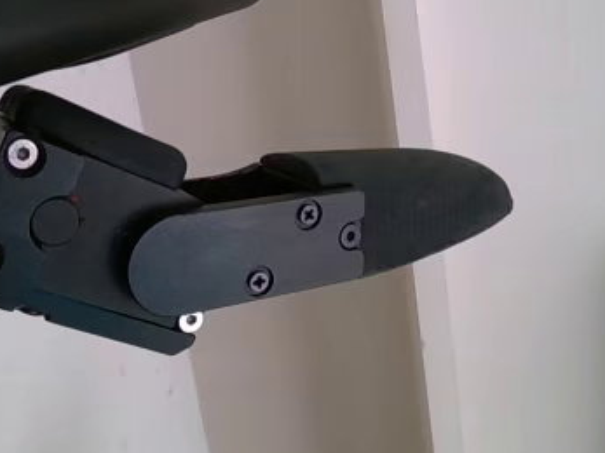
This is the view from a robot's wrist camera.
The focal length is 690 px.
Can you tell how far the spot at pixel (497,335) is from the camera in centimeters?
51.3cm
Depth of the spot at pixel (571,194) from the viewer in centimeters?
47.5cm
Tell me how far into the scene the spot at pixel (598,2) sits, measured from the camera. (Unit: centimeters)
43.4cm
